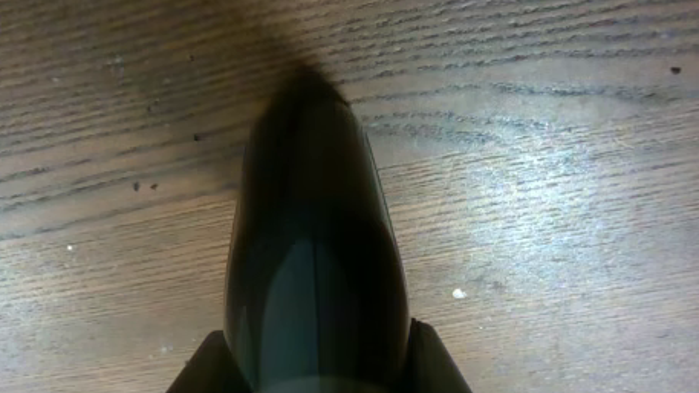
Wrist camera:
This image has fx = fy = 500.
> How much further from the camera does the point at x=473, y=14 appear to be than the point at x=299, y=225? In cm, please.
~4.0 centimetres
> Depth of the point at x=458, y=208 from the viewer? In cm, please.
~16.0 centimetres
> Which one's nearer, the point at x=292, y=150 or the point at x=418, y=216?
The point at x=292, y=150
> Give me the direct distance from the point at x=425, y=89 to the point at x=543, y=182. In cm, please.
~5.0 centimetres
> please estimate depth for the point at x=425, y=89
In cm, please.
~13.5 centimetres
> how far away is the point at x=543, y=182 from the camera in this shot
In cm, please.
~15.7 centimetres
